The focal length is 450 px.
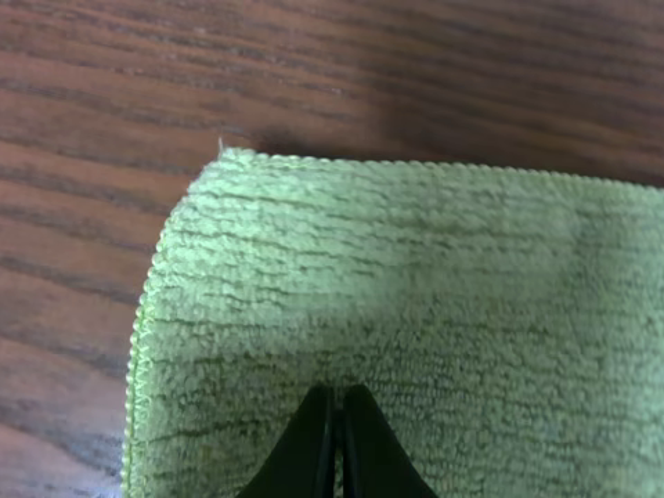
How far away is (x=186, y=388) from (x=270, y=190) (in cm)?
4.8

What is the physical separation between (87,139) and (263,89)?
0.144ft

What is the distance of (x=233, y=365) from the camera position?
9.9cm

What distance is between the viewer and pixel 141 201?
4.17 inches

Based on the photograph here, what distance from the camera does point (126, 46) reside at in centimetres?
11.2

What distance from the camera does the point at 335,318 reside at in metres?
0.10

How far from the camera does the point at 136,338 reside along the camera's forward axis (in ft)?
0.33

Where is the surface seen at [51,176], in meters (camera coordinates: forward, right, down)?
(0.106, -0.066, -0.017)

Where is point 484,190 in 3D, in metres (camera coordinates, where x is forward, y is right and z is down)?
(0.104, 0.035, -0.014)

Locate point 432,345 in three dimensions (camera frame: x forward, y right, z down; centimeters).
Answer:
(10.0, 2.2, 2.2)

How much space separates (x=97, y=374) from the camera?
9.9 centimetres

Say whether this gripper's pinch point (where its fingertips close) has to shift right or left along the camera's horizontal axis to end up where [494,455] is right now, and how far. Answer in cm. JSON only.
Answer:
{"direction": "right", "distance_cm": 3.6}

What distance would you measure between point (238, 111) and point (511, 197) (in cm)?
6.8

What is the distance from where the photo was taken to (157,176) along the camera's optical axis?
0.351 ft

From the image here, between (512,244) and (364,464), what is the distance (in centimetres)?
6.3

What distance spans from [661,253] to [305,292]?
0.274 feet

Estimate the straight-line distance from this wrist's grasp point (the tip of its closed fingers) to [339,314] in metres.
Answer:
0.02

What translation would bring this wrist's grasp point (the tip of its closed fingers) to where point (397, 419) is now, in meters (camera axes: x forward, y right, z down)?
(0.005, 0.015, 0.004)

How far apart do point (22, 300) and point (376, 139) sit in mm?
90

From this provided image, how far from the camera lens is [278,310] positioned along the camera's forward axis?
0.327 feet

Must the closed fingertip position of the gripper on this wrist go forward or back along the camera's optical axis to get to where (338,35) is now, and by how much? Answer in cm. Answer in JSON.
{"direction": "forward", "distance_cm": 1.9}

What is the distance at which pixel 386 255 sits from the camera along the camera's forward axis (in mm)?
102
